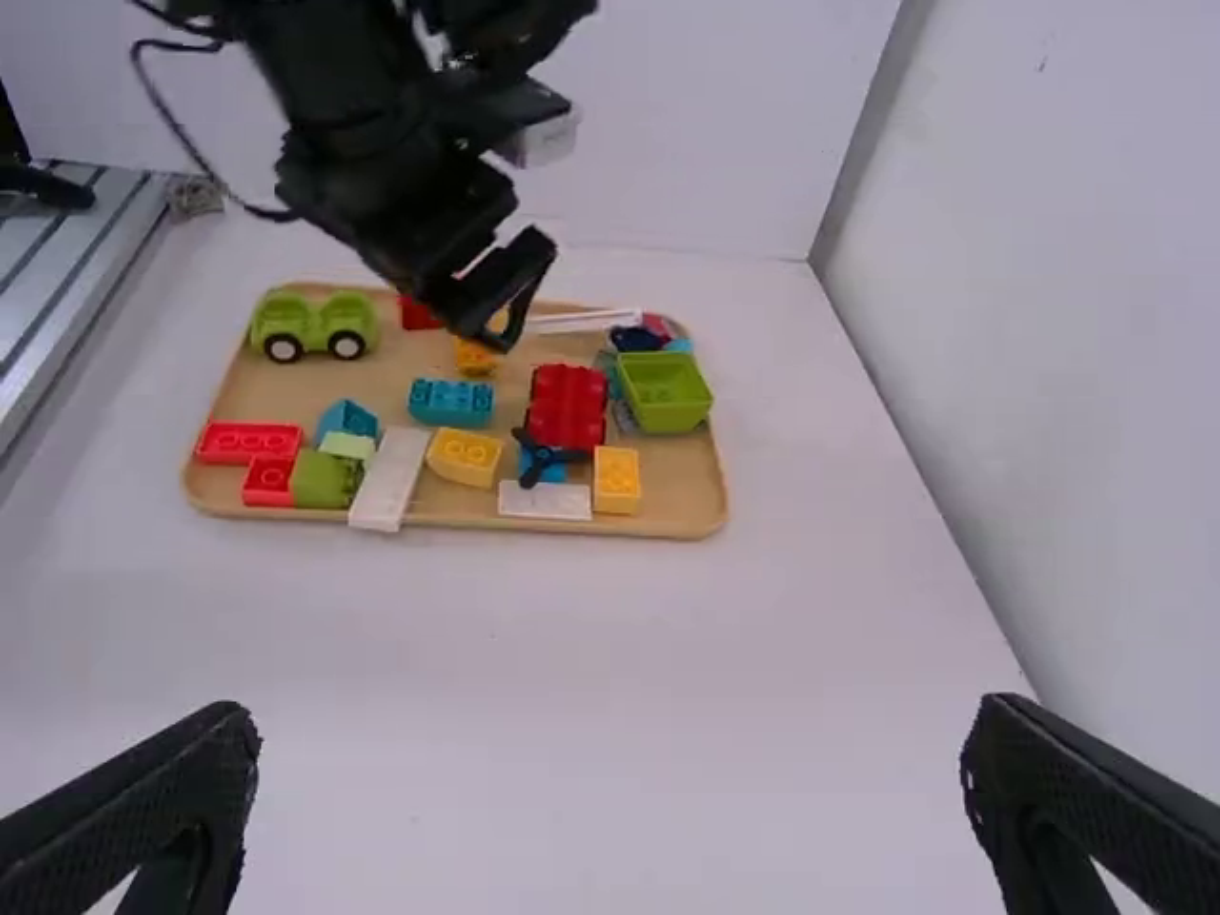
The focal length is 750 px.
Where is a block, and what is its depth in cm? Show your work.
Location: (464, 458)
Edge pixels: (430, 448), (496, 465)
Span in pixels = √((496 - 430)² + (465 - 448)²) = 68 px
Actual span ≈ 4.9 cm
Distance from the camera = focal length × actual span / span in pixels = 750 × 4.9 / 68 = 54.0 cm
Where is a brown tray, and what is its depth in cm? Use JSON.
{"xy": [683, 506], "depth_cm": 55.7}
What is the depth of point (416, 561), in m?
0.490
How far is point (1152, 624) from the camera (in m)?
0.437
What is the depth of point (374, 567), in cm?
48.2
